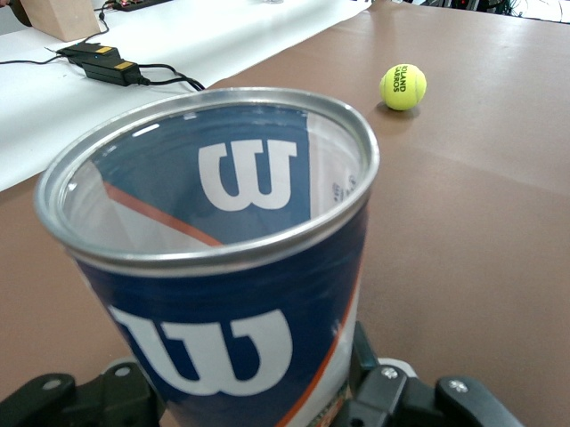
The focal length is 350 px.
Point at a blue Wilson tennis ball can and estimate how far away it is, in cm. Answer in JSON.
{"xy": [207, 211], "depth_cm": 14.0}
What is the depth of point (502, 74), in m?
0.64
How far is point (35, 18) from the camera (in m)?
0.86
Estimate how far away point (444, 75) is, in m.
0.64
